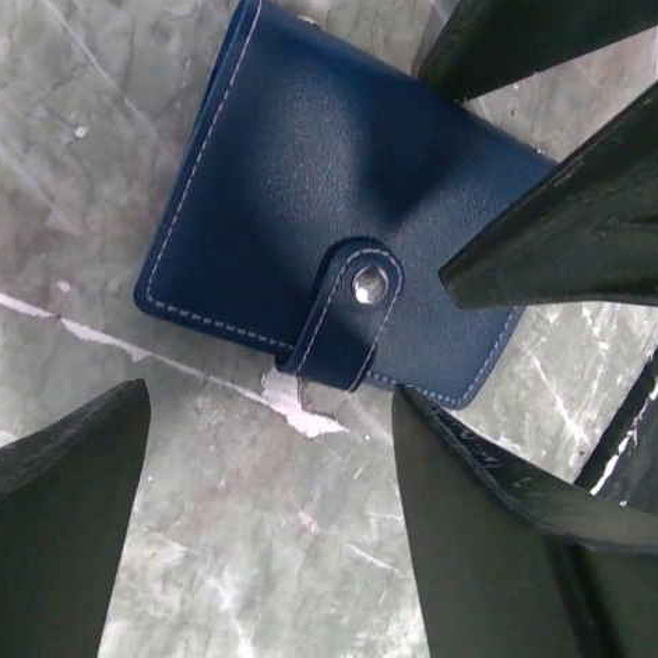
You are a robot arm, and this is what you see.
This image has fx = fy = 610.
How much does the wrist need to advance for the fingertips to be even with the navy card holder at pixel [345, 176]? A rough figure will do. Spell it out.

Four centimetres

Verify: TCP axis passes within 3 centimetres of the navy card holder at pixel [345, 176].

No

